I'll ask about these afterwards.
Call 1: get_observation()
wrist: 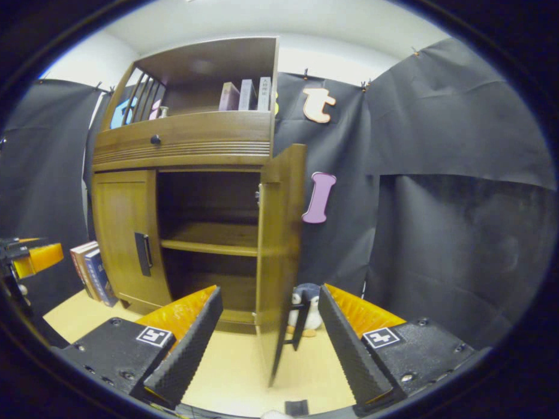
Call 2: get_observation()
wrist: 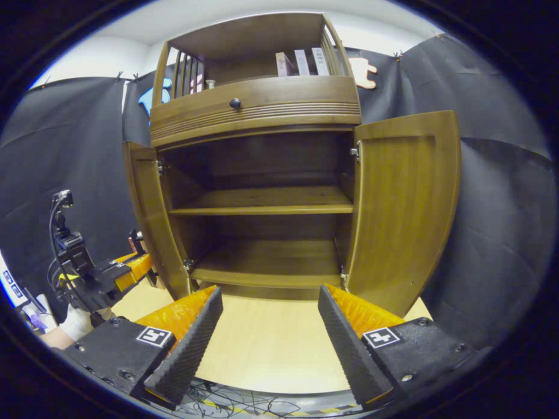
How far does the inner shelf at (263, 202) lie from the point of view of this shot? approximately 546 millimetres
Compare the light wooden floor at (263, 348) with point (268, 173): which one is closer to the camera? the light wooden floor at (263, 348)
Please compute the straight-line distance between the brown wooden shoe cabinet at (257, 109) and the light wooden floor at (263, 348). approximately 712 millimetres
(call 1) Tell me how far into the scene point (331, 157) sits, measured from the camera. approximately 981 millimetres
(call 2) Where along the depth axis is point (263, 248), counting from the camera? approximately 818 millimetres
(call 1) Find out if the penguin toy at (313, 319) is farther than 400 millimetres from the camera yes
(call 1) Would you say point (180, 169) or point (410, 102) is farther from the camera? point (410, 102)
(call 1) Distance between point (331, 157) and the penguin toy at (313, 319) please approximately 876 millimetres
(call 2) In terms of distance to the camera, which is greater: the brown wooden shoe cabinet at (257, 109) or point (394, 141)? the brown wooden shoe cabinet at (257, 109)
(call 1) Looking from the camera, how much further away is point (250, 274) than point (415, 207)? approximately 199 millimetres
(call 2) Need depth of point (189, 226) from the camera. approximately 651 millimetres
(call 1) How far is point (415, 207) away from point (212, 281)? approximately 909 millimetres
